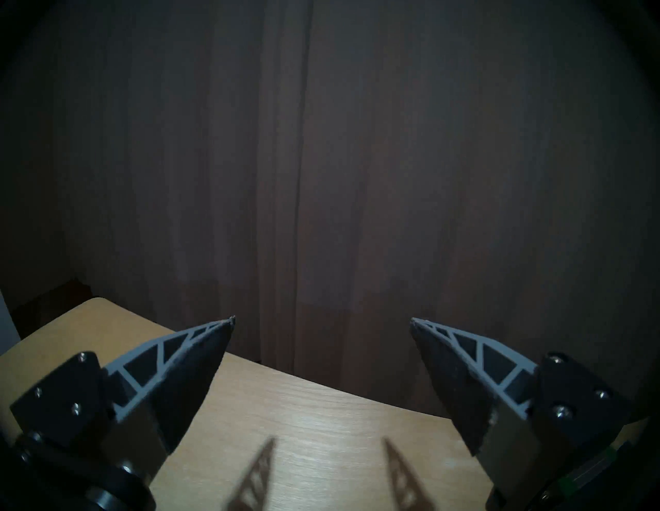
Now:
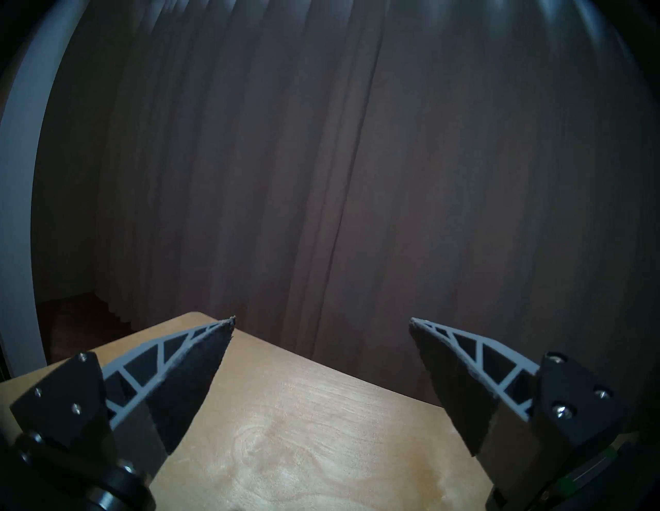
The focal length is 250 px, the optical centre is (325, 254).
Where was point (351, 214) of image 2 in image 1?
[320, 135]
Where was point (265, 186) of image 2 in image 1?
[212, 117]
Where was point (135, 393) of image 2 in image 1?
on the gripper
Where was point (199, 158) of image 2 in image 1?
[139, 102]
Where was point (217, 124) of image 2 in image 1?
[152, 58]
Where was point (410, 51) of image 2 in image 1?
out of view
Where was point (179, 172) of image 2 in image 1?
[122, 124]
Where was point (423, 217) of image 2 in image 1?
[415, 126]
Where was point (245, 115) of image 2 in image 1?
[179, 39]
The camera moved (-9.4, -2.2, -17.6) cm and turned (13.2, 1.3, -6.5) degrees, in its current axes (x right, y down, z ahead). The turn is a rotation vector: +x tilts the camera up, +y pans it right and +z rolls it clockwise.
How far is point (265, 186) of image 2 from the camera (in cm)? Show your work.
Same point in image 1: (212, 117)
Lens distortion: too large to triangulate
Depth ~ 101.1 cm
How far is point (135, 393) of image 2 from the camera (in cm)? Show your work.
Same point in image 1: it moves with the camera, so can't triangulate
Depth ~ 5.7 cm
